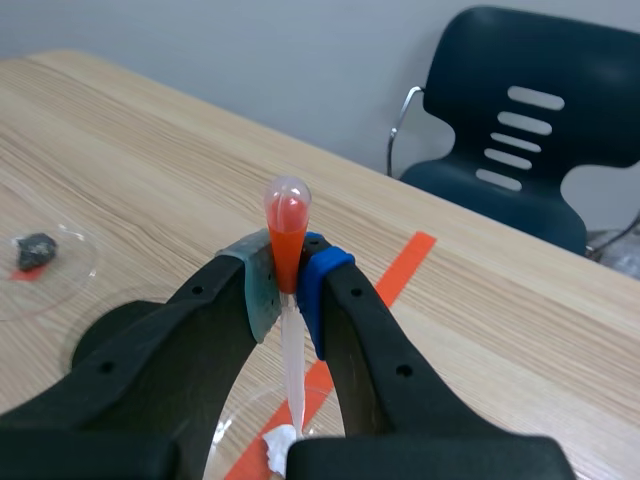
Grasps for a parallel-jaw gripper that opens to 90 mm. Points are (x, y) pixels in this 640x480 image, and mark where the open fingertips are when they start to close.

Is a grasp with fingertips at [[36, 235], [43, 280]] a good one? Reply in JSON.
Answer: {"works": true}

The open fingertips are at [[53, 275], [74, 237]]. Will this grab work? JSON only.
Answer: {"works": false, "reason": "slips"}

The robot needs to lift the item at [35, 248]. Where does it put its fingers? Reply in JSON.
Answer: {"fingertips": [[35, 282], [50, 234]]}

